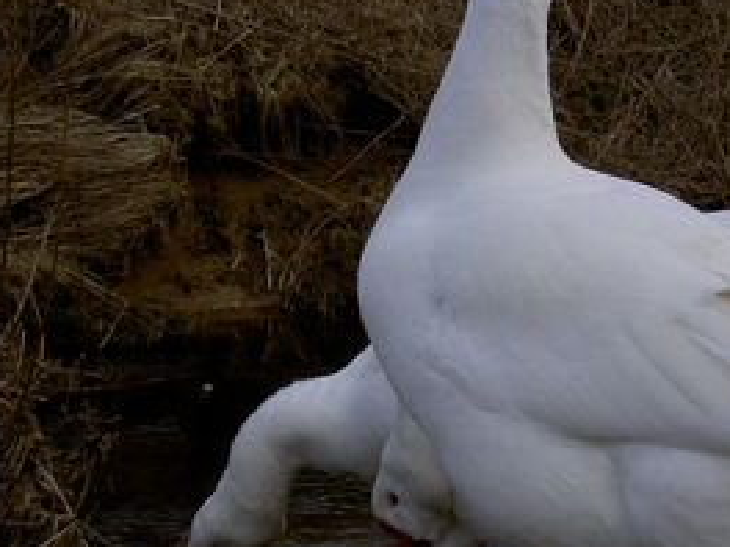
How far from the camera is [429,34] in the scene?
367 inches

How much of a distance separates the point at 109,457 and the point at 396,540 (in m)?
1.81

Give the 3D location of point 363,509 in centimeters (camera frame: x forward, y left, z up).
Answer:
(619, 0, -78)

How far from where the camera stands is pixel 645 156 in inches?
359

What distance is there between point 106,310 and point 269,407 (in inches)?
115

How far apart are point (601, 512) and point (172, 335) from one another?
5.04 meters

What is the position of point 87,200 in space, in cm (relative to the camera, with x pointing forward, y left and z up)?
(823, 120, 32)

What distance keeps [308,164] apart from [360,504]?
3.22 meters

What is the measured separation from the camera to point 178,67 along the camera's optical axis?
8.87 metres

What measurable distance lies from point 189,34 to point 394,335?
557 centimetres

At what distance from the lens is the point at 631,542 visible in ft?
11.2

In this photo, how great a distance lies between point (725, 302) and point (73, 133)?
209 inches

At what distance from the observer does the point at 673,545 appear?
335cm

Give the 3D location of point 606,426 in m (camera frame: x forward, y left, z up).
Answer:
(3.41, -0.44, -0.28)

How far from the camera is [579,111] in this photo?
9430mm

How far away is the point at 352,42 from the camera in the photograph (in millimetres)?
9246

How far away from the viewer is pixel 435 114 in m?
4.26

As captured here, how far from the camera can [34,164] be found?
26.6 feet
